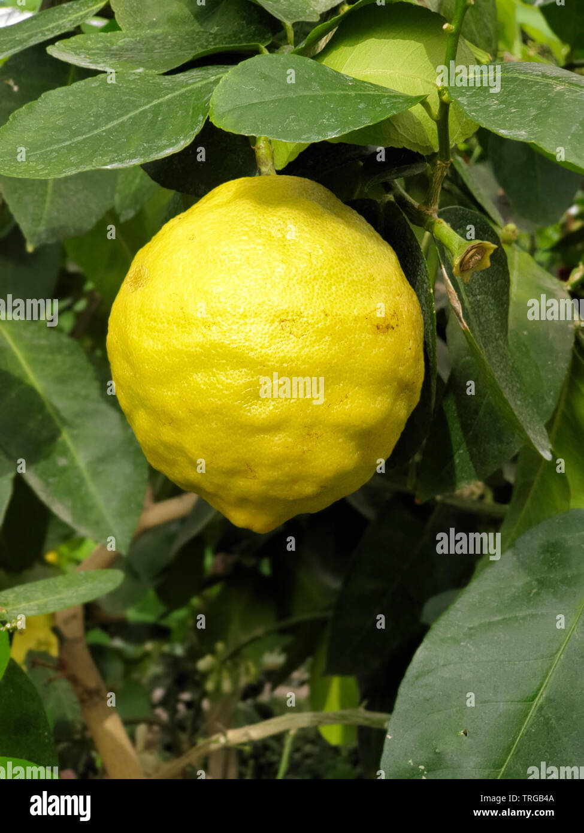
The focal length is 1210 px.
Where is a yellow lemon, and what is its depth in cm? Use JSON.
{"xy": [268, 348], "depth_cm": 34.8}
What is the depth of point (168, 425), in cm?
36.4
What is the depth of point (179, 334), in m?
0.35
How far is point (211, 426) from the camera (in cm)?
35.6
